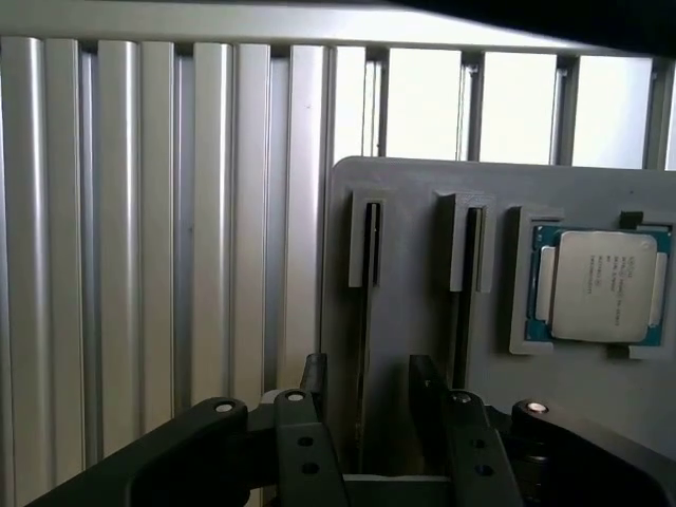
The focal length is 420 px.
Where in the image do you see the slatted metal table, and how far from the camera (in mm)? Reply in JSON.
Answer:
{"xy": [158, 233], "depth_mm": 178}

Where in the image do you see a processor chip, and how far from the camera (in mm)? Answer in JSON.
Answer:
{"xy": [598, 285], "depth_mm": 157}

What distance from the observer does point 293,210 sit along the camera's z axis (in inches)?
6.92

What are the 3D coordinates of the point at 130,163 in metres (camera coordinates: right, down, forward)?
(-0.088, -0.040, 0.175)

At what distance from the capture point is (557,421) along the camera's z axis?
0.094 metres

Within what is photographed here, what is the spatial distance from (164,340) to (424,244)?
4.69 inches

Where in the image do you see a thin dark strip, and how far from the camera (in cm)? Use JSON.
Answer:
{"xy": [364, 306], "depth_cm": 16.2}

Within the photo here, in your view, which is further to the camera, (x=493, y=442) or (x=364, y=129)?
(x=364, y=129)

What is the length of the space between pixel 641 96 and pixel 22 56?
10.22 inches

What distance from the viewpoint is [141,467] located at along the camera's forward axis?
2.99 inches

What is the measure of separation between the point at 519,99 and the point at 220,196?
0.132 m

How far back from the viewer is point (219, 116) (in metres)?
0.174

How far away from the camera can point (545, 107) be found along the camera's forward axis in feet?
0.565

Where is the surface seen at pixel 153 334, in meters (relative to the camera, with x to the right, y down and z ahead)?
(-0.080, 0.033, 0.181)

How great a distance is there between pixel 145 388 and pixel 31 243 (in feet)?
0.262

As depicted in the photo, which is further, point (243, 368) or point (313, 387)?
point (243, 368)

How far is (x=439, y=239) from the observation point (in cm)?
16.4

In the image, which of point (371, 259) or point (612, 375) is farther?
point (612, 375)

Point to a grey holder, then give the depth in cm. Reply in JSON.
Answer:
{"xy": [406, 233], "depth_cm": 17.0}

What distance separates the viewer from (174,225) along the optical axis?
0.178m

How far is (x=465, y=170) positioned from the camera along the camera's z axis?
169 millimetres
